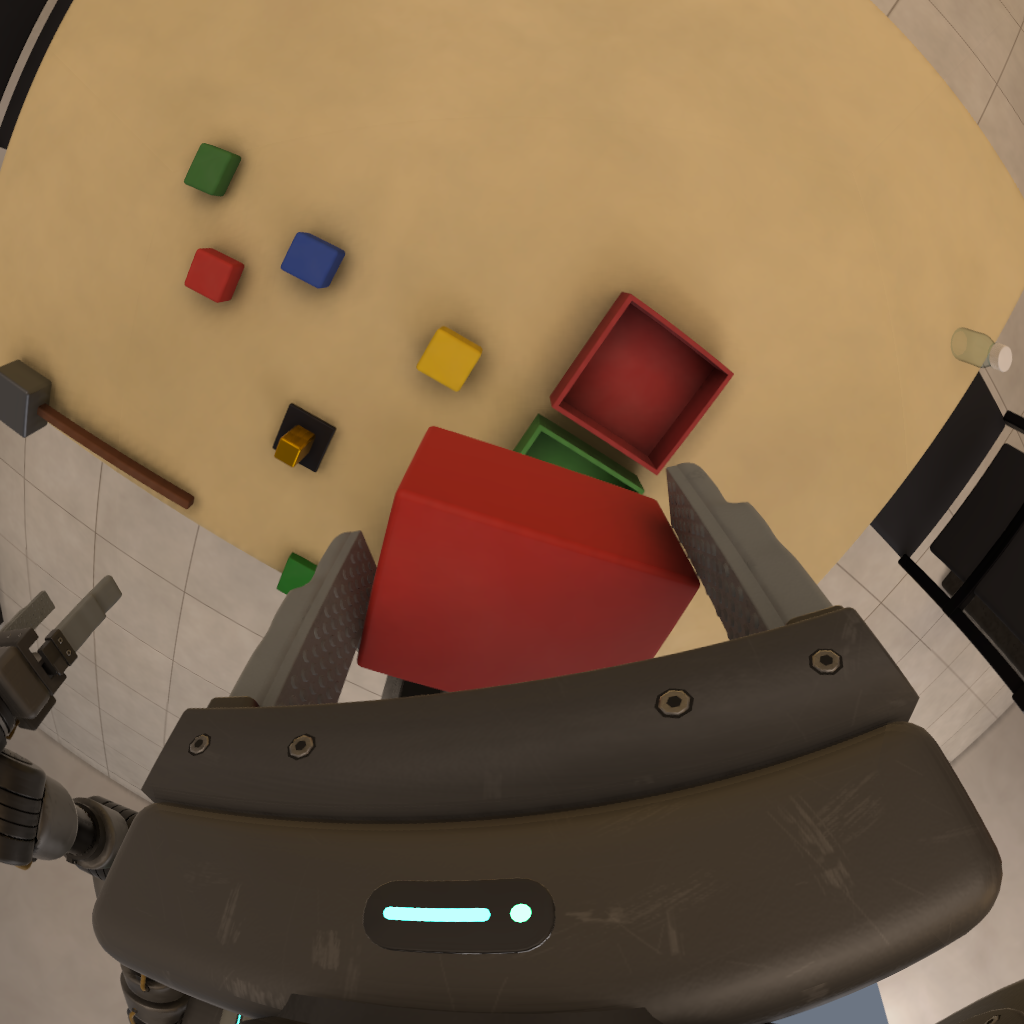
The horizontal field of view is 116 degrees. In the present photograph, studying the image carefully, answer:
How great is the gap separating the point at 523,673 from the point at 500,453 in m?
0.07

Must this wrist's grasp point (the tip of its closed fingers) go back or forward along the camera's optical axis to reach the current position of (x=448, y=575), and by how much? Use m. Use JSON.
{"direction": "back", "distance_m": 0.032}

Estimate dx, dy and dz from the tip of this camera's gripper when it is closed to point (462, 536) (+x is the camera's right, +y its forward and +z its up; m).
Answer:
(-0.012, -0.037, -0.001)

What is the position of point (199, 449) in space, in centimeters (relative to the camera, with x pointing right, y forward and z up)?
(-37.8, 52.6, 7.6)

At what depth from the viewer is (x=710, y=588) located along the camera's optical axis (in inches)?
4.53

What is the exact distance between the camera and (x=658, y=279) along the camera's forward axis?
1.448 feet

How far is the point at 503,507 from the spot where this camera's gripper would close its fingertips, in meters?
0.03

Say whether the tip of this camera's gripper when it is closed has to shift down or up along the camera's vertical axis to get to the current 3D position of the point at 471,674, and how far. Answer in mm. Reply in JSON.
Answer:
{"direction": "down", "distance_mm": 41}

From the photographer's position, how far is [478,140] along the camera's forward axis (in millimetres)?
381

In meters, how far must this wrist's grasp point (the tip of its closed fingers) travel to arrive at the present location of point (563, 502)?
0.02

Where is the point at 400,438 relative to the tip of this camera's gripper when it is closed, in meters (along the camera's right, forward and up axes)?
(-0.119, 0.369, 0.083)

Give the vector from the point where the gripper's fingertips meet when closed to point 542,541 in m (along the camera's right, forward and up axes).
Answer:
(0.006, -0.036, -0.002)

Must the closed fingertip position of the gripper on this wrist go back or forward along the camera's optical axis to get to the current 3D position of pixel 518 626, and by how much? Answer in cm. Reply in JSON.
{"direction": "back", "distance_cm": 2.5}

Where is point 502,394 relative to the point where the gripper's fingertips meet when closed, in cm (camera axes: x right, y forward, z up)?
(-1.1, 34.7, 12.3)

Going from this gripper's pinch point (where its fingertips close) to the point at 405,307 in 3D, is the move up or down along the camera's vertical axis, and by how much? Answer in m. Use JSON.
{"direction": "up", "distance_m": 0.205}

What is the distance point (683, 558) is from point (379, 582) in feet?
0.26

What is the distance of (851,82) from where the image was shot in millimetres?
313

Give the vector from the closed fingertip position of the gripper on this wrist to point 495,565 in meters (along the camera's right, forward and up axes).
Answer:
(-0.005, -0.033, -0.008)

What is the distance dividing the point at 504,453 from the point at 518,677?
2.62 inches

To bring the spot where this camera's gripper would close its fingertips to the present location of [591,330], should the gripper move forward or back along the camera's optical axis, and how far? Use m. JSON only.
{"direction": "forward", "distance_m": 0.315}
